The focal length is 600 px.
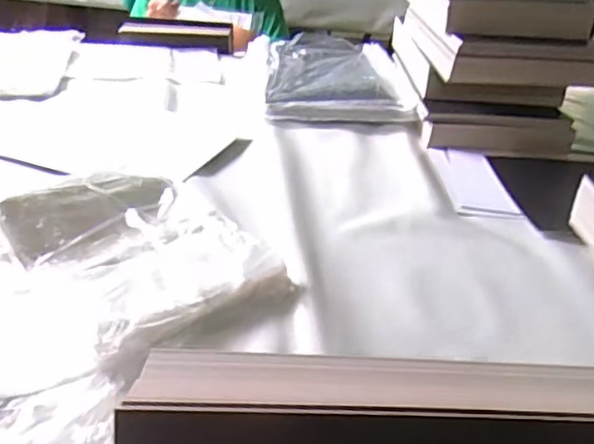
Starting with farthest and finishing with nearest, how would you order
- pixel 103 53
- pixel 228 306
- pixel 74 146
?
pixel 103 53, pixel 74 146, pixel 228 306

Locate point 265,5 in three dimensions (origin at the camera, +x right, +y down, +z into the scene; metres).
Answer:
(-0.085, -0.591, 1.627)

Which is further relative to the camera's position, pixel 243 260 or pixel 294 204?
pixel 294 204

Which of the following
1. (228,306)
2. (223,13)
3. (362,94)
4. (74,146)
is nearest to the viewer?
(228,306)

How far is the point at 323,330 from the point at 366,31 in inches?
76.08

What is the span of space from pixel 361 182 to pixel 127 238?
0.355 m

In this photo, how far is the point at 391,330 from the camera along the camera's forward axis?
597mm

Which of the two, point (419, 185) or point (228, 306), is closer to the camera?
point (228, 306)

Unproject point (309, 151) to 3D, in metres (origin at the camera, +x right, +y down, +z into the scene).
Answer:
(0.019, -0.111, 0.934)

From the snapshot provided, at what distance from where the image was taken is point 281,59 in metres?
1.200

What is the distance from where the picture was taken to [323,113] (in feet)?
3.350

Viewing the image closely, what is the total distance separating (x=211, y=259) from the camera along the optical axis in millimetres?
637

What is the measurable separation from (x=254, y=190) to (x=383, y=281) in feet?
0.790

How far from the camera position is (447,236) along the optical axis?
2.499 ft

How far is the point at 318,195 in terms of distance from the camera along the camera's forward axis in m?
0.817

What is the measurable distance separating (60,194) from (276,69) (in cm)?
59.1

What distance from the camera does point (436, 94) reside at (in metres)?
1.020

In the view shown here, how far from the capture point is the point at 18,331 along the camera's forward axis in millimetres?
541

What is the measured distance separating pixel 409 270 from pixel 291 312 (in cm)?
16.4

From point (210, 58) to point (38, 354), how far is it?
0.914m

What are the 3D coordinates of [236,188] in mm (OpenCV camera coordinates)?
(-83, -46, 817)

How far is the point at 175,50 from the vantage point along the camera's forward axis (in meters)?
1.322

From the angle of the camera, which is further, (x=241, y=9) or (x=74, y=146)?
(x=241, y=9)
